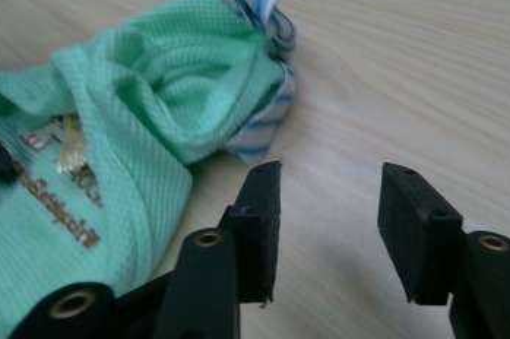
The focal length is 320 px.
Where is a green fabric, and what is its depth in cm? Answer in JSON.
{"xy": [164, 82], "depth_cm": 15.9}
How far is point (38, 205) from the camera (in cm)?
15.8
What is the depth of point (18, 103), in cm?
15.4
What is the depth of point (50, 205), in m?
0.158
